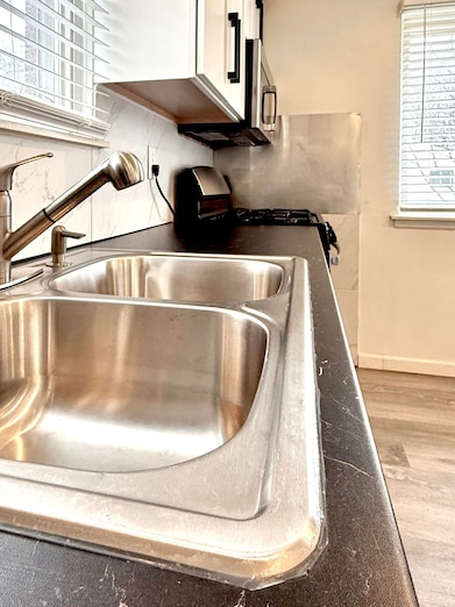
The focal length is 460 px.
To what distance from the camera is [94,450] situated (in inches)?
28.2

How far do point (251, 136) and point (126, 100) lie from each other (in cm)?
107

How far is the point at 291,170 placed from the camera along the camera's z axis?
2868 mm

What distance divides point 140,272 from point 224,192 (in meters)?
1.32

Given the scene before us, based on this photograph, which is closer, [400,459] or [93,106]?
[93,106]

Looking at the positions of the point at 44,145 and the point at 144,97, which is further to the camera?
the point at 144,97

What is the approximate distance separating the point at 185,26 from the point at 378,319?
2.27 m

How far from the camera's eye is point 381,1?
8.30ft

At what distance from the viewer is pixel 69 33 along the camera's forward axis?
110 cm

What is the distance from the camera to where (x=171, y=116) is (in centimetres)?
197

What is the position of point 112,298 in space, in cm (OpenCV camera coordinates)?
(-19, -1, 76)

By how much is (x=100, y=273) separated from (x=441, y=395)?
86.5 inches

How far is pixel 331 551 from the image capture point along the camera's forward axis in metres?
0.29

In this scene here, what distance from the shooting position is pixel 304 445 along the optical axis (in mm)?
375

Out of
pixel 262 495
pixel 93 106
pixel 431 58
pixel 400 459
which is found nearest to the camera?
pixel 262 495

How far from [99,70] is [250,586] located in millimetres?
1309

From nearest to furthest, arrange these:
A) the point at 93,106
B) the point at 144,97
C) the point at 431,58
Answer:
the point at 93,106 → the point at 144,97 → the point at 431,58

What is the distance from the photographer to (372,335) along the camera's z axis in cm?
299

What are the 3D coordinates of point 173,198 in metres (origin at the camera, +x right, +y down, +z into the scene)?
(-0.26, -0.52, 2.16)

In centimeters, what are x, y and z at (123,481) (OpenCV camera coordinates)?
(-7, 12, 33)

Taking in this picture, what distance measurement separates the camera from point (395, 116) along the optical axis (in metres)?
2.69

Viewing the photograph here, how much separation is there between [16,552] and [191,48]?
1213 mm

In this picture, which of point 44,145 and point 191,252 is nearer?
point 44,145
